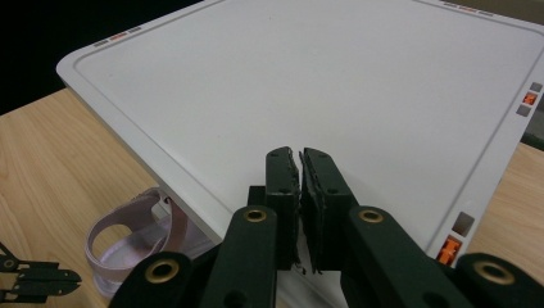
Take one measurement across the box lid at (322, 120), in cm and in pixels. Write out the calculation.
Actual span ~ 21.2 cm
Endpoints: (89, 104), (521, 135)
Span in pixels = sqrt((521 - 89)**2 + (135 - 104)**2) = 433 px
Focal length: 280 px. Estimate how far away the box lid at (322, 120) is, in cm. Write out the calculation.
Distance = focal length * actual span / span in pixels = 280 * 21.2 / 433 = 13.7 cm
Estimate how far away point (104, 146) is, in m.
0.37
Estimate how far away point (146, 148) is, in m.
0.13
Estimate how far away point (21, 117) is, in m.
0.41
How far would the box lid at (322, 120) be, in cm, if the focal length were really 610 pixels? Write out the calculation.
Distance = focal length * actual span / span in pixels = 610 * 21.2 / 433 = 29.9 cm
